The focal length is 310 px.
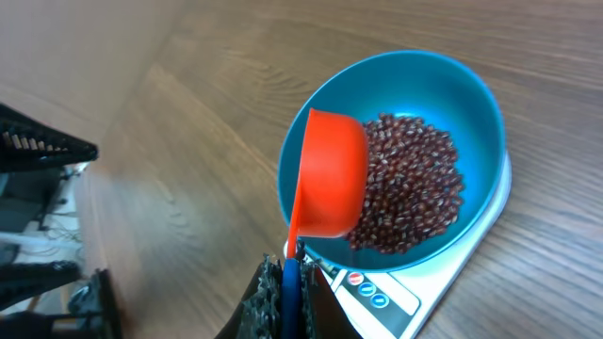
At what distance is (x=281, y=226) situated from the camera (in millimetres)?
375

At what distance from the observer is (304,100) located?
0.43m

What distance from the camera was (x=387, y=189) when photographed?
24.8 centimetres

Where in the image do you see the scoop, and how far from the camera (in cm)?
(330, 174), 13.3 cm

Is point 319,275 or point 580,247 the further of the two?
point 580,247

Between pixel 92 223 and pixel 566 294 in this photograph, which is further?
pixel 92 223

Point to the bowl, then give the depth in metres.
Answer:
(443, 86), 0.232 metres

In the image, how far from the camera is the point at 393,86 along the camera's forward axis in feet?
0.87

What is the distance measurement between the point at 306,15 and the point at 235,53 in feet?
0.54

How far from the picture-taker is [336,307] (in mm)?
66

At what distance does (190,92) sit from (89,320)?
0.44m

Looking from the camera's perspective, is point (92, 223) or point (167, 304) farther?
point (92, 223)

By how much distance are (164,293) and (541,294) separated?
46.0 centimetres

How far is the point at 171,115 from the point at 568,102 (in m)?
0.64

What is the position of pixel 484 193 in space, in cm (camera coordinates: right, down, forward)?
(11.3, 1.6, 18.5)

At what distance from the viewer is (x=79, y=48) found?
72.7 cm

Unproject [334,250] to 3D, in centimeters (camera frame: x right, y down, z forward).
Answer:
(2.8, 6.3, 23.5)

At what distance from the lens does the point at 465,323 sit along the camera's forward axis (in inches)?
9.28

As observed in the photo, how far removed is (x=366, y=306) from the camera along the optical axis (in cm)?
26.7
